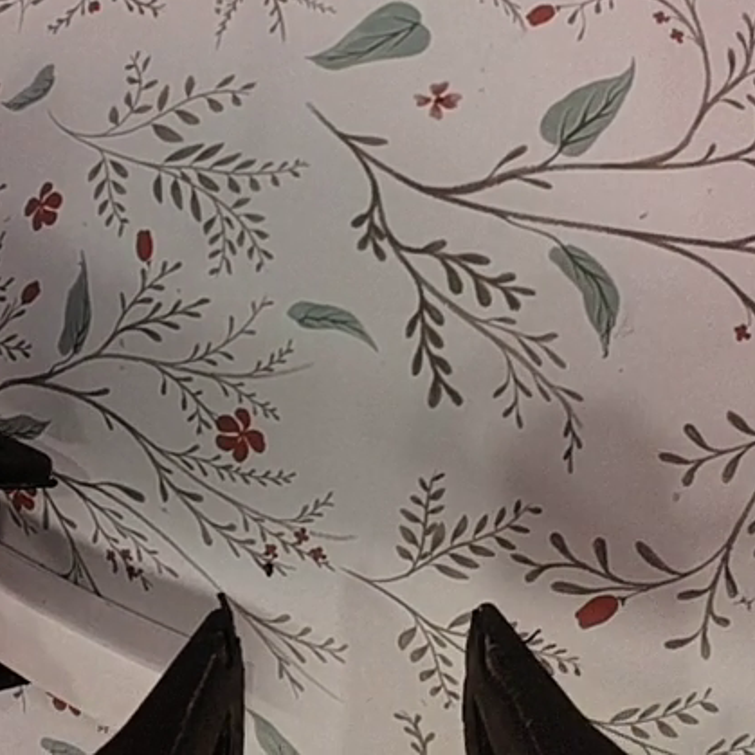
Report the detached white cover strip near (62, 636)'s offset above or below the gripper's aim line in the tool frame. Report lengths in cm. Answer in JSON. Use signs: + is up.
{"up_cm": -5.3}
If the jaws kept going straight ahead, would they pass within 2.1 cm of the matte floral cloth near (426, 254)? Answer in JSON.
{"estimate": false}
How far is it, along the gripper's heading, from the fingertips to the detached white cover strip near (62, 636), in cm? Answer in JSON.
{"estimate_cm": 2.9}
